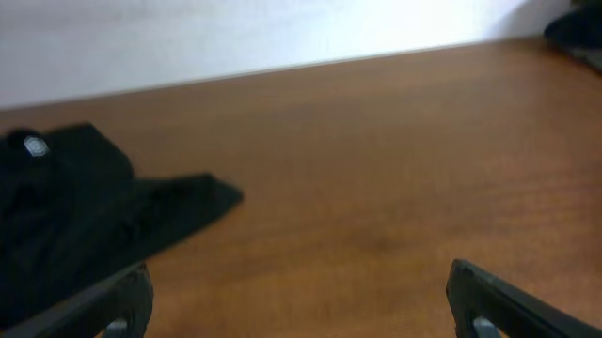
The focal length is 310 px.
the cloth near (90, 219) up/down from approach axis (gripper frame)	down by 89 millimeters
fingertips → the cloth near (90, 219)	263 millimeters
